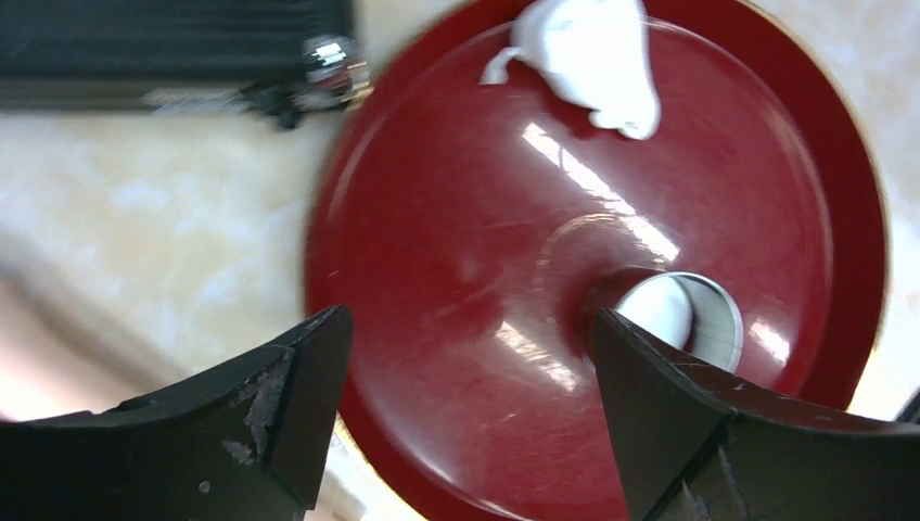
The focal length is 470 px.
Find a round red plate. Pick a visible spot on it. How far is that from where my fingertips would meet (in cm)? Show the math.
Where the fingertips would meet: at (467, 321), depth ≈ 14.9 cm
Round red plate: at (493, 205), depth ≈ 24.2 cm
Ahead = object depth − fingertip depth = 24.2 − 14.9 = 9.3 cm
Right of the fingertips ≈ 1.3 cm
Down from the fingertips ≈ -4.8 cm
Total distance = √(ahead² + right² + down²) = √(9.3² + 1.3² + (-4.8)²) = 10.5 cm
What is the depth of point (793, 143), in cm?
26.0
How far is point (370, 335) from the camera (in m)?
0.24
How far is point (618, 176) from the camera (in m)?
0.25
